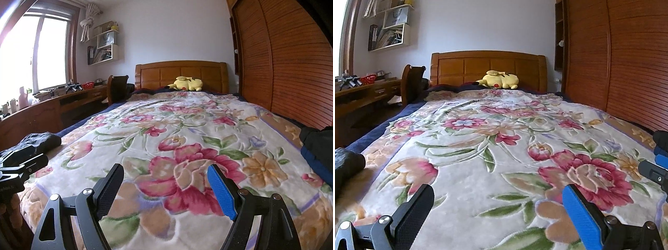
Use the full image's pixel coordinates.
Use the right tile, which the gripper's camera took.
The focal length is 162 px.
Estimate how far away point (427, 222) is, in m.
0.22
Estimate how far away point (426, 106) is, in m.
1.04
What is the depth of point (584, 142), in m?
0.52
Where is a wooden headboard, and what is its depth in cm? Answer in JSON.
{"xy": [488, 68], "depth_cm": 169.5}
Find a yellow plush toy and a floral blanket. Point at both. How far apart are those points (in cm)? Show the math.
Yellow plush toy: pixel (499, 80), depth ≈ 155.7 cm
Floral blanket: pixel (491, 175), depth ≈ 35.1 cm
Difference across the image ≈ 70.0 cm
Depth difference = 155.7 − 35.1 = 120.6 cm
Total distance = √(difference across the image² + depth difference²) = √(70.0² + 120.6²) = 139.4 cm
